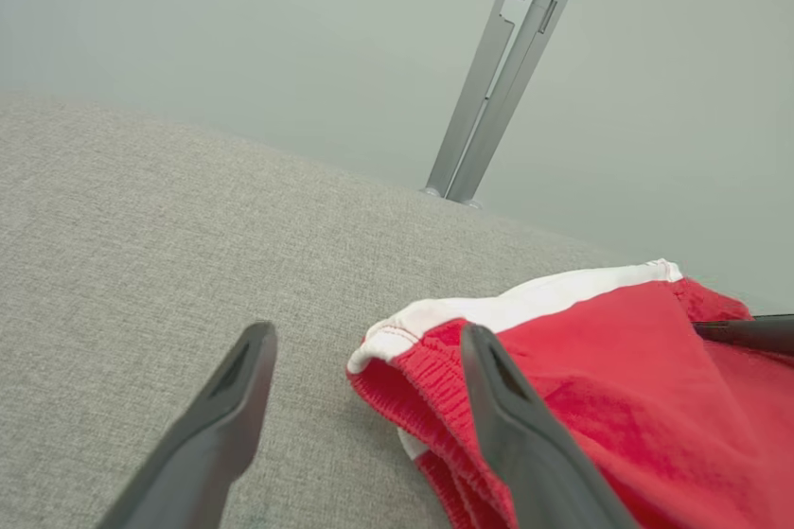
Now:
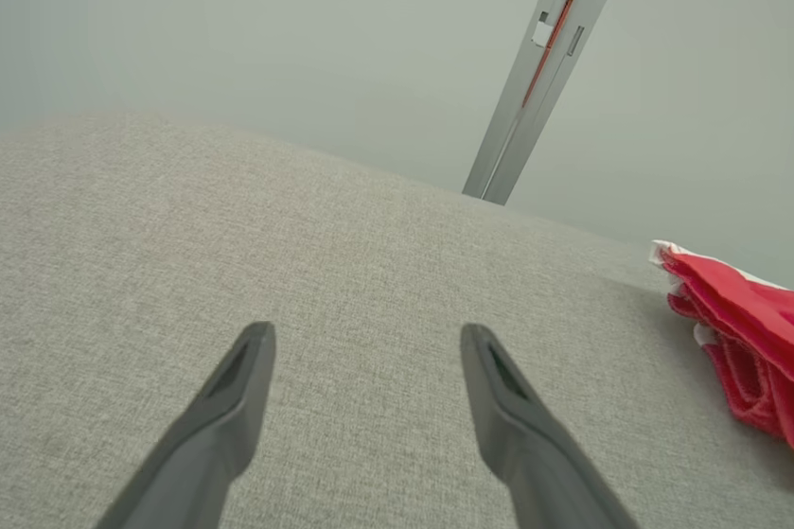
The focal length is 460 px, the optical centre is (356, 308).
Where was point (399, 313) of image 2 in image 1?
[310, 358]
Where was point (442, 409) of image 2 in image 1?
[350, 501]
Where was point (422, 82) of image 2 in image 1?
[379, 62]
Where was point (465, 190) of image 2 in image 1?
[428, 182]
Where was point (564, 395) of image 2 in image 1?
hidden
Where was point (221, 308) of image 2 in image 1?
[63, 363]
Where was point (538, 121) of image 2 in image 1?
[505, 107]
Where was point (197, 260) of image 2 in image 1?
[45, 292]
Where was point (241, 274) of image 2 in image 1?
[102, 311]
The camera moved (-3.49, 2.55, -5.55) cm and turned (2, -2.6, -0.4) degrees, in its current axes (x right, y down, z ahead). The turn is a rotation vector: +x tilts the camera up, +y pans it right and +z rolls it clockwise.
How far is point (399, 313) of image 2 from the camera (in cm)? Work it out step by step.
Match in image 1: (310, 358)
Lens distortion: small
With the camera's turn undone = (310, 358) rotated by (-2, 2.6, 0.4) degrees = (330, 374)
Shift in x = 330 − 399 = -69 px
Pixels from centre = 330 − 356 = -26 px
Depth = (focal length × move right − pixels from centre × move ahead) ÷ shift = (460 × (-3.49) − (-26) × (-5.55)) ÷ (-69) = (-1605.4 − 144.3) ÷ (-69) = -1749.7 ÷ (-69) = 25.4 cm
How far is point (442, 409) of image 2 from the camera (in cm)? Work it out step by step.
Match in image 1: (350, 501)
Lens distortion: small
With the camera's turn undone = (350, 501) rotated by (-2, 2.6, 0.4) degrees = (370, 520)
Shift in y = 520 − 409 = 111 px
Pixels from centre = 520 − 308 = 212 px
Depth = (focal length × move down − pixels from centre × move ahead) ÷ shift = (460 × 2.55 − 212 × (-5.55)) ÷ 111 = (1173 − (-1176.6)) ÷ 111 = 2349.6 ÷ 111 = 21.2 cm
